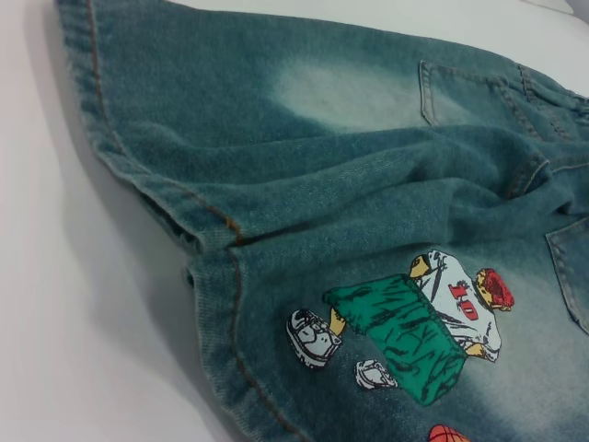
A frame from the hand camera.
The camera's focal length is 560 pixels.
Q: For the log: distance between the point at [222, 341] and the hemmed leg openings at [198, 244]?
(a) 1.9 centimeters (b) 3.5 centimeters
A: (b) 3.5 centimeters
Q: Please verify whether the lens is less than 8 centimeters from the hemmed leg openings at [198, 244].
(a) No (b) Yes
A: (a) No
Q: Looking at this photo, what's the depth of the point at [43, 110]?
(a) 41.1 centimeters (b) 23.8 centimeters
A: (b) 23.8 centimeters
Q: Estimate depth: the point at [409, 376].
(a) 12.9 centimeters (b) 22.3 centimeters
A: (b) 22.3 centimeters
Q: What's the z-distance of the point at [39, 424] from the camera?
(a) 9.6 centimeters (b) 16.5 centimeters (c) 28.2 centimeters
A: (b) 16.5 centimeters
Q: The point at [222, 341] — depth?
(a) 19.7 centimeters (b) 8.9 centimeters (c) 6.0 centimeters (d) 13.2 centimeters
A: (a) 19.7 centimeters
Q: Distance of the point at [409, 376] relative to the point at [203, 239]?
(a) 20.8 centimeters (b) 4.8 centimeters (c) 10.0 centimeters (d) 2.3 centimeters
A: (c) 10.0 centimeters
